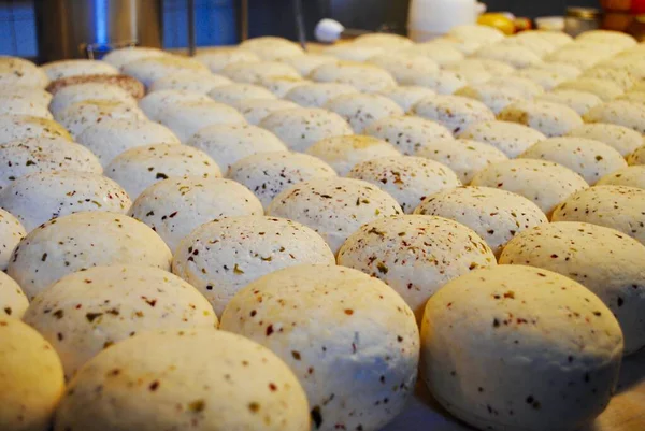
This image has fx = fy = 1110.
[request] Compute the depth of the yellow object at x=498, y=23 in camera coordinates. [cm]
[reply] The yellow object at x=498, y=23 sits about 228.1 centimeters away.
